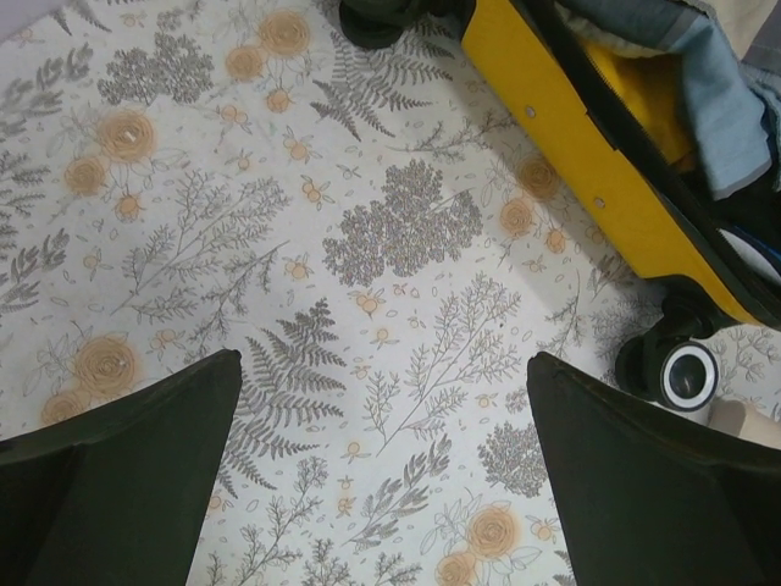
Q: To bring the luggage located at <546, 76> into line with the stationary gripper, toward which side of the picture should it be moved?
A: left
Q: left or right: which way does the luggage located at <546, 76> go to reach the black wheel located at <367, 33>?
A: left
